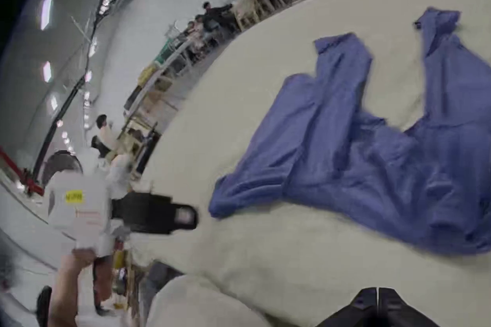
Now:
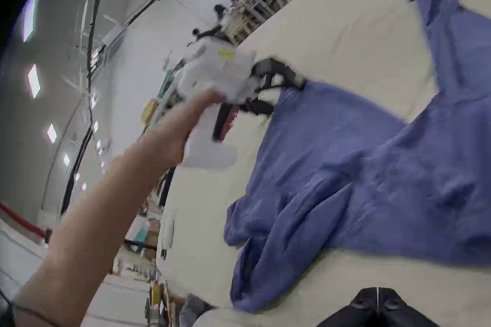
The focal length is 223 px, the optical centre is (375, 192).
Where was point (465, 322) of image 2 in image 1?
[424, 301]
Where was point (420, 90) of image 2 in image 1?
[410, 110]
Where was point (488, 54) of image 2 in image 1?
[475, 89]
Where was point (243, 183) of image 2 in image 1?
[234, 161]
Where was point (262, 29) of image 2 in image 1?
[270, 19]
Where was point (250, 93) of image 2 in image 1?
moved
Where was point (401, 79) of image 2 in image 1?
[398, 96]
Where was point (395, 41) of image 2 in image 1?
[399, 62]
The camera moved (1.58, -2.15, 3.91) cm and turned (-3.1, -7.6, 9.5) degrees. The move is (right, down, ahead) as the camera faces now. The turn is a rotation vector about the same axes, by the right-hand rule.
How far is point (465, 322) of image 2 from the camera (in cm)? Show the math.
Match in image 1: (424, 301)
Lens distortion: too large to triangulate
Depth ≈ 15.2 cm
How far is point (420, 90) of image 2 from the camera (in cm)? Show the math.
Match in image 1: (410, 110)
Lens distortion: too large to triangulate
Depth ≈ 24.5 cm
